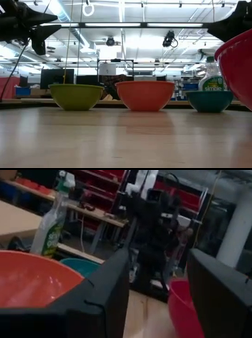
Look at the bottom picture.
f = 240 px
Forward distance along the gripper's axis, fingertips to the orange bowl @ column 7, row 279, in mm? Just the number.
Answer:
268
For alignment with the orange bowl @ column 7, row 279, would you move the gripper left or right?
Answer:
left
